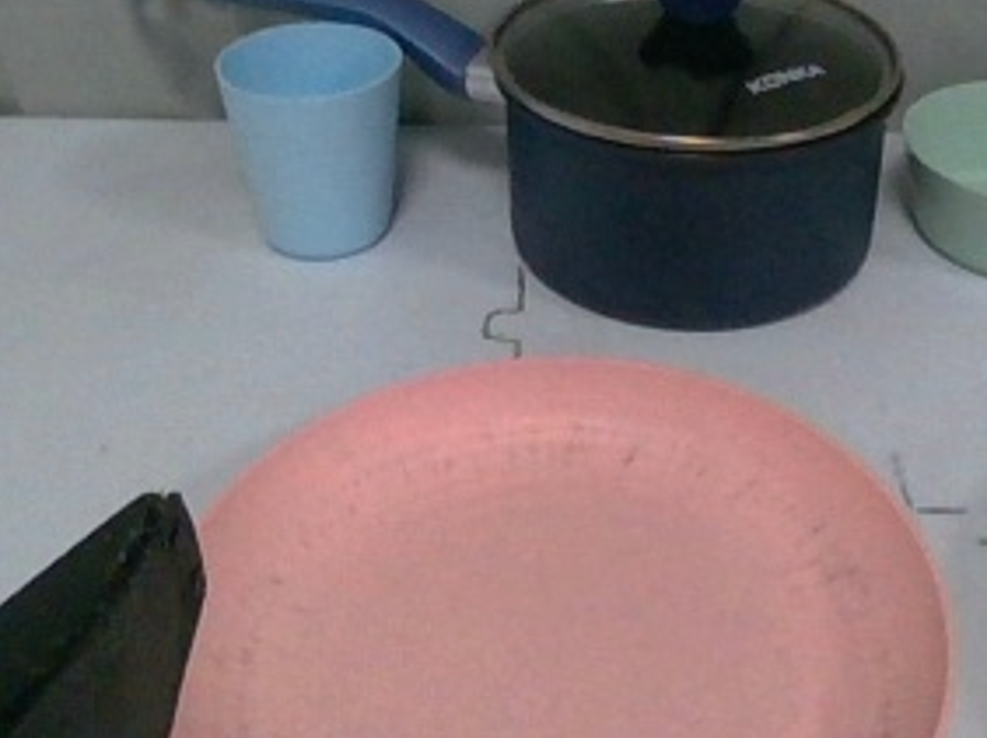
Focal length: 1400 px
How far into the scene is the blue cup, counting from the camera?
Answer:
Roughly 61.0 centimetres
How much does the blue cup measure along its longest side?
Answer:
Roughly 10.1 centimetres
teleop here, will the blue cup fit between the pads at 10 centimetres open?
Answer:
Yes
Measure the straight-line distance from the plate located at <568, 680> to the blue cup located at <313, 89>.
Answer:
Roughly 30.0 centimetres
